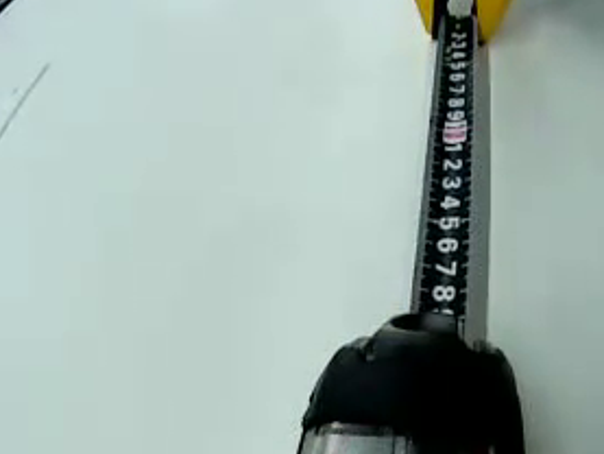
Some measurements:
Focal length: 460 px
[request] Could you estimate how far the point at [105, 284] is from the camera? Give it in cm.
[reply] 23.9
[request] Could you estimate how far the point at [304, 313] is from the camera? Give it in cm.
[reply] 18.6
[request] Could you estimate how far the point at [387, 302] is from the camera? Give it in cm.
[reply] 17.6
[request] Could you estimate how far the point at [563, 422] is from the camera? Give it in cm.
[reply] 12.8
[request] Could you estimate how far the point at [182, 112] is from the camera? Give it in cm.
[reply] 30.1
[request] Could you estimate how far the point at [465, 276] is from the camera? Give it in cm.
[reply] 16.7
